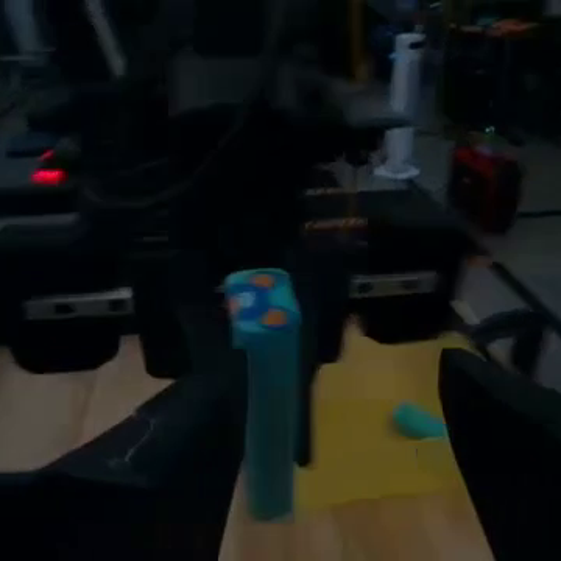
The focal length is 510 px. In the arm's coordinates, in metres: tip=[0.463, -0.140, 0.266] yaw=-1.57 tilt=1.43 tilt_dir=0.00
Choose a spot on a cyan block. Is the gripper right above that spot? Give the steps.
Cyan block: at (262, 396)
Spot straight below the gripper: below the image
Gap right in the image: about -0.020 m
Gap up in the image: about 0.015 m
Image right, in the arm's axes = (cos(yaw), sin(yaw)) = (cos(-1.57), sin(-1.57)) = (0.001, -1.000)
Image up, in the arm's axes = (-sin(yaw), cos(yaw)) = (1.000, 0.001)
Move = gap right * image right + gap up * image up = -0.020 * (0.001, -1.000) + 0.015 * (1.000, 0.001) = (0.015, 0.020) m
New position = tip + move = (0.463, -0.140) + (0.015, 0.020) = (0.478, -0.120) m
Distance to move = sqrt(0.015^2 + 0.020^2) = 0.025 m
Lined up (within 0.02 m)? 0.025 >= 0.02, so no
